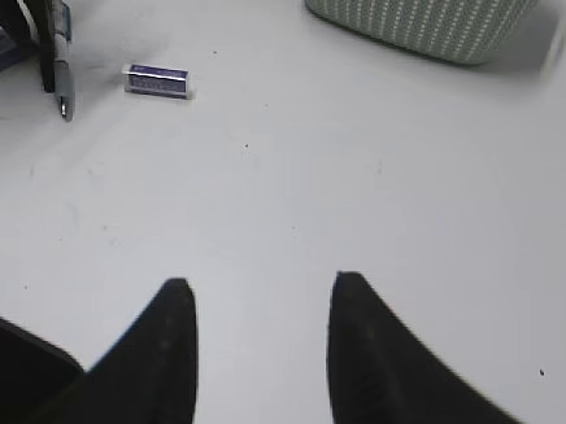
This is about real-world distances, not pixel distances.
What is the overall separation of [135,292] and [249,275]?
6.7 cm

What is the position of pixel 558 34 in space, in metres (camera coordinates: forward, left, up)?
(0.541, -0.233, 0.150)

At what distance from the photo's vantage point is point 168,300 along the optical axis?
10.5cm

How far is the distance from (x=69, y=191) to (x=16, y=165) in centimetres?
4.3

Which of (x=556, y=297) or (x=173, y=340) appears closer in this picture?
(x=173, y=340)

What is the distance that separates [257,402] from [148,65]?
0.276 m

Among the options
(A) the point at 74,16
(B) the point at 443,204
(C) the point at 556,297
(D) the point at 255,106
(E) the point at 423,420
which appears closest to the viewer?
(E) the point at 423,420

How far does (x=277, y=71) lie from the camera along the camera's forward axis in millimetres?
490

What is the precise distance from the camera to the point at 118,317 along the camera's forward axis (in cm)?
35.8

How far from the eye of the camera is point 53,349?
346 millimetres

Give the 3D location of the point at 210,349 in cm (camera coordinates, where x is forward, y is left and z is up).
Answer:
(35.0, 3.9, -7.5)

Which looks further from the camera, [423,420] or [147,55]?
[147,55]

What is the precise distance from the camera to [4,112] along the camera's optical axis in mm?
447

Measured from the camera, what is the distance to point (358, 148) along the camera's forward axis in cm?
44.7

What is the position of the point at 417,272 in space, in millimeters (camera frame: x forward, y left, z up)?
(388, -81, -37)

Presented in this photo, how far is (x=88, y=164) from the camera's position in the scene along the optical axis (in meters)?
0.423

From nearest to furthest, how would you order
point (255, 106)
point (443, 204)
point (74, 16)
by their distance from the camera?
point (443, 204)
point (255, 106)
point (74, 16)

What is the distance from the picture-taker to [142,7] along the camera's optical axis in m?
0.529

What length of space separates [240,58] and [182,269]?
0.196 meters

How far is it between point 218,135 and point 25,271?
0.512ft

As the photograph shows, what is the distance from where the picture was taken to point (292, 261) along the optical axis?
38.7 cm

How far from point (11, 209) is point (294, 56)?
0.241 meters

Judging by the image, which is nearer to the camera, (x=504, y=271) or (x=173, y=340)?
(x=173, y=340)
